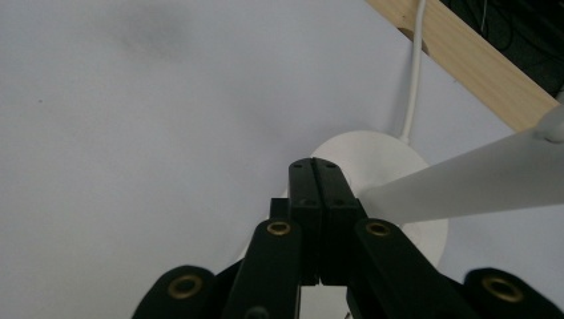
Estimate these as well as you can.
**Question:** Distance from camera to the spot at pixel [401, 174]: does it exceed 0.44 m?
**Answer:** no

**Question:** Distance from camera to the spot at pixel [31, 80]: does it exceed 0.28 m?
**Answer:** no

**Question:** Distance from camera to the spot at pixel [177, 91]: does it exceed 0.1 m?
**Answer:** yes

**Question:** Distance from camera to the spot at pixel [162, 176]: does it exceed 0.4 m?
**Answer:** no

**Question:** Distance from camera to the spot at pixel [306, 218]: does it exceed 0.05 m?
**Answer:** yes

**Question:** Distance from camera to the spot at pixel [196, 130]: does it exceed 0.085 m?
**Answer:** yes

